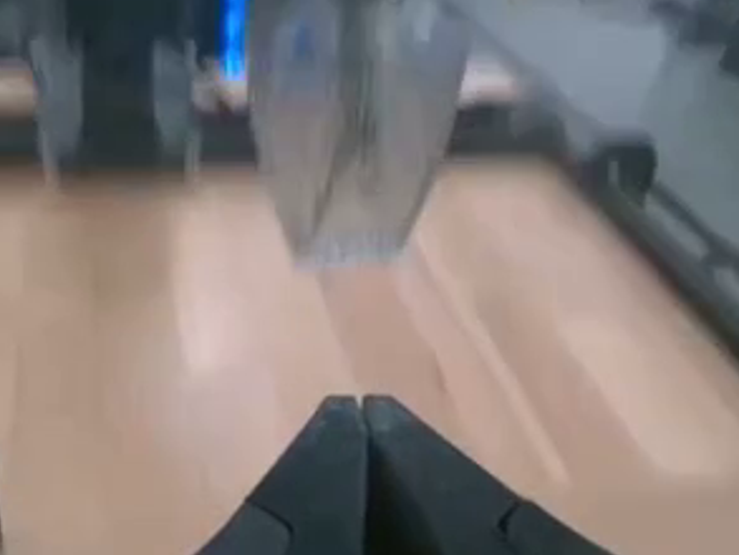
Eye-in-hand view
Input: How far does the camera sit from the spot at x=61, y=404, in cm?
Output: 41.5 cm
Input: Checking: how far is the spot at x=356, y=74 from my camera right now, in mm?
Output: 279 mm
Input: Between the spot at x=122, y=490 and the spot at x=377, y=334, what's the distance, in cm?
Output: 18.6 cm
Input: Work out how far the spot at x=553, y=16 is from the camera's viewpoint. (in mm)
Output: 3815 mm
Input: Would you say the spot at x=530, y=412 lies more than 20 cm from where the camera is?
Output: yes
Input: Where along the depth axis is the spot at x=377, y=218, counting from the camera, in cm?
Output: 30.7 cm
